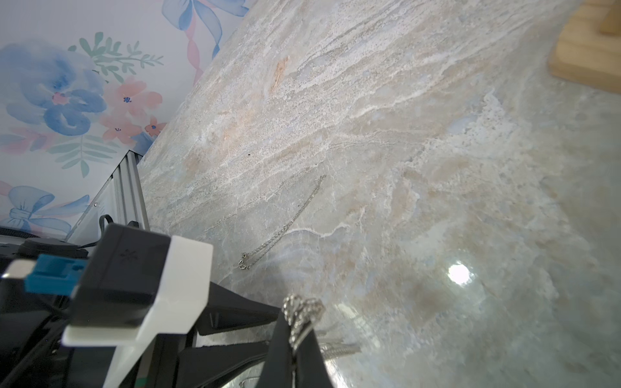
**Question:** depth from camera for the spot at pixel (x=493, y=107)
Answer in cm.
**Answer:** ~16.3 cm

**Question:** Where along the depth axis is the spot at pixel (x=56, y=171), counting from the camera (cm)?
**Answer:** ~46.1 cm

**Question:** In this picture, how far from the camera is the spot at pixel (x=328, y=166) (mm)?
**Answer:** ~221 mm

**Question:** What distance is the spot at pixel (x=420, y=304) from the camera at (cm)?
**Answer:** ~14.8 cm

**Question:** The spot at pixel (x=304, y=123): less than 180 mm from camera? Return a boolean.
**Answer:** false

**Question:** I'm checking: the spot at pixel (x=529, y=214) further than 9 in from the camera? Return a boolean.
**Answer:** false

